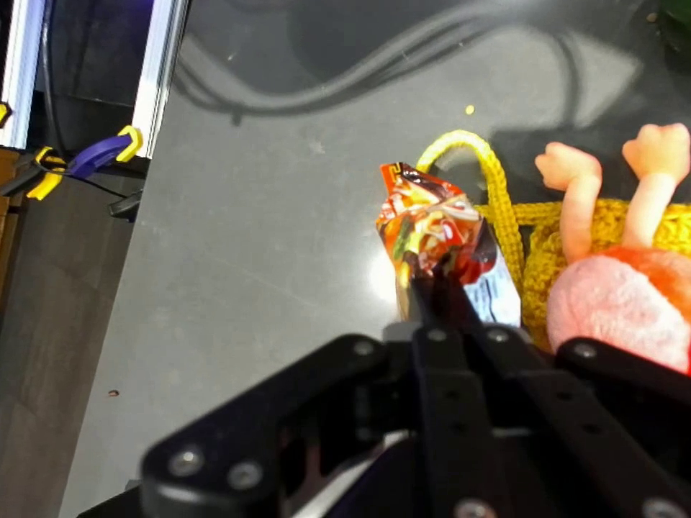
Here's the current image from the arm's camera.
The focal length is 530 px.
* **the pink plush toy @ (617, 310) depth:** 23.0 centimetres.
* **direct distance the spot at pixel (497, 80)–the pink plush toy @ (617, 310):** 18.5 centimetres.
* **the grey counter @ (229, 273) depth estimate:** 45.3 centimetres.
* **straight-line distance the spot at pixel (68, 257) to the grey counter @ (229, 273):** 184.9 centimetres.
